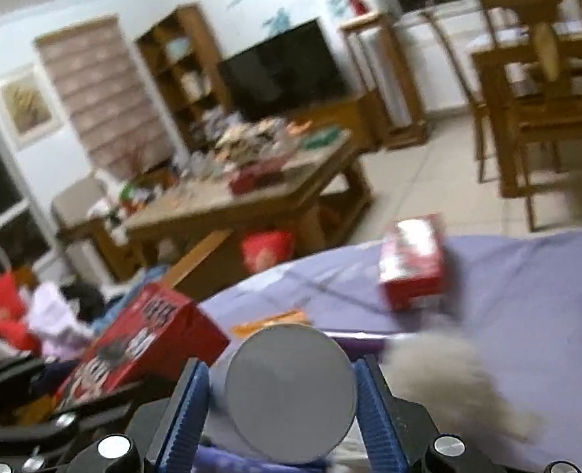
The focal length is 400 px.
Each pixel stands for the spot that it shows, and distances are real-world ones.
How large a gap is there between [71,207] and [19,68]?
148.7 cm

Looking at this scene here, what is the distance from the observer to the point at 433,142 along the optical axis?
2.905 meters

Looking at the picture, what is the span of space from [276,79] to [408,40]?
3.970 feet

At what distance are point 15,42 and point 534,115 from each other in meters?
4.041

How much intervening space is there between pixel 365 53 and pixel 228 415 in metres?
3.361

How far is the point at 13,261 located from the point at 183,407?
355.7 cm

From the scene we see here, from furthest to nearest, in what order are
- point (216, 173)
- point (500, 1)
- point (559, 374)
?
point (216, 173) → point (500, 1) → point (559, 374)

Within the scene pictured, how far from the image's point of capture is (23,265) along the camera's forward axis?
2.834 m

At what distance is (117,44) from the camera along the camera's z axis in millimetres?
3675

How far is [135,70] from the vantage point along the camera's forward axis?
3827mm

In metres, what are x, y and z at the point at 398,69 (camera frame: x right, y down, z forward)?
(0.847, -1.331, 2.931)

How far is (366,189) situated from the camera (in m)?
2.311

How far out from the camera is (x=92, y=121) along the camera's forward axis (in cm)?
343.0

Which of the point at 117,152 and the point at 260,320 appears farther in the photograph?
the point at 117,152

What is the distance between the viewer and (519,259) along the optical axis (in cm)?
32.9

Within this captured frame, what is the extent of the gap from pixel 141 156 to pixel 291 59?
1.748 meters

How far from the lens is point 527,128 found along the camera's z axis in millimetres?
1372

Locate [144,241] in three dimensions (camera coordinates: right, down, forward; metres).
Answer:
(-0.914, 0.022, 2.416)

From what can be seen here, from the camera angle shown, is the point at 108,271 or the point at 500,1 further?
the point at 108,271

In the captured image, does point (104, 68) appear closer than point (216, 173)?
No

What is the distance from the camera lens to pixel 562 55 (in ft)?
3.690

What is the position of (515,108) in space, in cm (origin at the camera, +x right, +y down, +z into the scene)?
(90.0, -53.3, 139.1)

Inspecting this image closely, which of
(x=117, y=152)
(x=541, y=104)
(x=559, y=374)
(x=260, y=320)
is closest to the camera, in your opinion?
(x=559, y=374)
